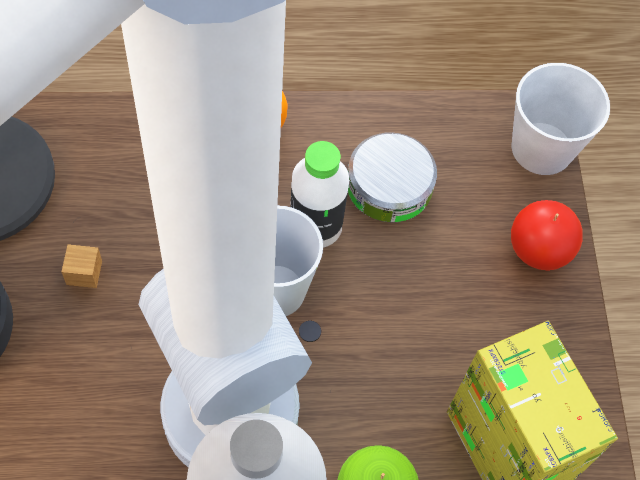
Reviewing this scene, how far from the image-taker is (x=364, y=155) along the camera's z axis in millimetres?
1011

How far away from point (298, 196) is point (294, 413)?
18.9 cm

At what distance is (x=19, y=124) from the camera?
1028 millimetres

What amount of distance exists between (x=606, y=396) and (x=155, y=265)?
42.9 centimetres

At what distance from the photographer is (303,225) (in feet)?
3.02

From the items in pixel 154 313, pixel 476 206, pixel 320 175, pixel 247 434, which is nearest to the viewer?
pixel 247 434

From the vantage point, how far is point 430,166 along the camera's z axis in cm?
101.0

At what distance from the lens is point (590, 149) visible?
2094mm

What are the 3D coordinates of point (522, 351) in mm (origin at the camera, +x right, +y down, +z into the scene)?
(154, 85, 802)

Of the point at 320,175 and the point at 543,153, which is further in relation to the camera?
the point at 543,153

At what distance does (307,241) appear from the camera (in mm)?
931

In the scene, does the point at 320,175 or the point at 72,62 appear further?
the point at 320,175

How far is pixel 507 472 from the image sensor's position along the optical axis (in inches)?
33.02

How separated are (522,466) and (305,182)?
301 mm

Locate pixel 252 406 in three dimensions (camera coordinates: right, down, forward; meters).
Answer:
(-0.049, 0.120, 0.764)

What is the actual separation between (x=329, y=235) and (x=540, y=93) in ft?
0.84

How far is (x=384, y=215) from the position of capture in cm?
100.4
